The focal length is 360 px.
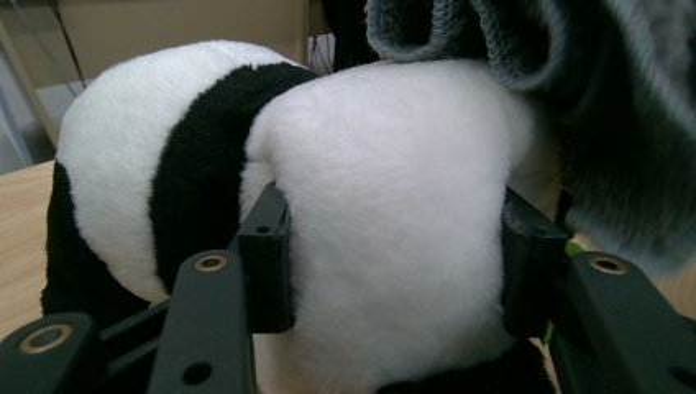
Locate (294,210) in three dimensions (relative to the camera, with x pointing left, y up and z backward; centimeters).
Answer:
(1.2, -0.3, -8.3)

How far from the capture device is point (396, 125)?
81 mm

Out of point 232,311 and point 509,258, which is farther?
point 509,258

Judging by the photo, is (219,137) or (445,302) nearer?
(445,302)

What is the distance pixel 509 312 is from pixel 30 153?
167.1 centimetres

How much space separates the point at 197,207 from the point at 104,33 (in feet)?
5.026

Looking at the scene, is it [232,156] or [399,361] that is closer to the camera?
[399,361]

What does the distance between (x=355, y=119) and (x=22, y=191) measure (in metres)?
0.346

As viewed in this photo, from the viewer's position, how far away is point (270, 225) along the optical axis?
75 mm

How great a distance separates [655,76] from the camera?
3.17 inches

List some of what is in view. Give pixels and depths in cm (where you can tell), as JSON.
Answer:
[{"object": "panda", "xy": [386, 238], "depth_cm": 7.5}, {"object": "cloth", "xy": [608, 115]}]

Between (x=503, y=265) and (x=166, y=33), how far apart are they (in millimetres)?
1661

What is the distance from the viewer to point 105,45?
127.5 centimetres

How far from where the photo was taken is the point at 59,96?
126.7 centimetres

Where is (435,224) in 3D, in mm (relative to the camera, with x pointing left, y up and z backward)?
(-19, -6, -76)

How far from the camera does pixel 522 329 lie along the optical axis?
0.077 meters

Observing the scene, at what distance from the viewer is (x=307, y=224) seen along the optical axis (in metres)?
0.081

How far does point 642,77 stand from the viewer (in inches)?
3.22
